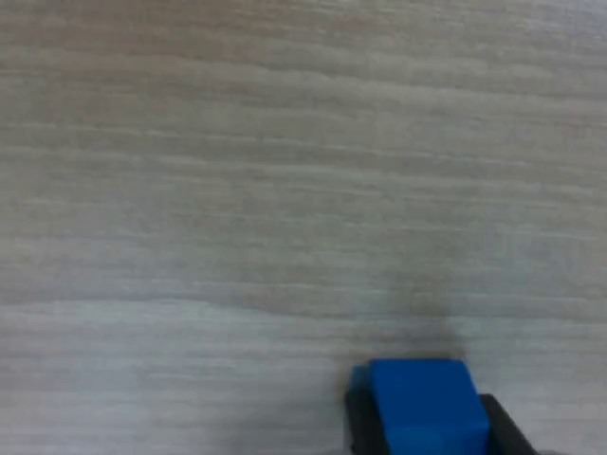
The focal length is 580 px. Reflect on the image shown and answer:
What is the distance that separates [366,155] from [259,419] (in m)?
0.082

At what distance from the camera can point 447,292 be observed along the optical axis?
0.506ft

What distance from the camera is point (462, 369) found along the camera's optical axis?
156mm

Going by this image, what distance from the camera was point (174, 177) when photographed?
0.135 meters

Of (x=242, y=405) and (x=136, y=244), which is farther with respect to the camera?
(x=242, y=405)

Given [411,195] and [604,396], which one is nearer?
[411,195]

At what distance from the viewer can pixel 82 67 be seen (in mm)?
123

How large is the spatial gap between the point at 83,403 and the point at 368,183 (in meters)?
0.097

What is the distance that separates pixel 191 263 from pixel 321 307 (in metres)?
0.036

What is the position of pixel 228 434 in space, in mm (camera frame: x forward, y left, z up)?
(167, 21, -59)

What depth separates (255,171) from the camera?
136 mm

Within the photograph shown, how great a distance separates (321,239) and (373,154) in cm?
2.5

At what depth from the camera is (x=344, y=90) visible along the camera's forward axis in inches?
5.12

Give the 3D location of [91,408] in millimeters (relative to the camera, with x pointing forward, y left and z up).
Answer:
(159, 57, -49)

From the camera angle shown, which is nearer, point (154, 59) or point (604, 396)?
point (154, 59)

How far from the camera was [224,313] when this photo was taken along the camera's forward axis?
0.151 meters

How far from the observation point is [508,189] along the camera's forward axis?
0.144m

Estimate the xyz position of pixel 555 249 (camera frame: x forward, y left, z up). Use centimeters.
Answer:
(15.2, -6.6, -0.5)

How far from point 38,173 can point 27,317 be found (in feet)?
0.126

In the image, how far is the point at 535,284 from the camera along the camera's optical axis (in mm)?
156

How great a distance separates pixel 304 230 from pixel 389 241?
22 millimetres
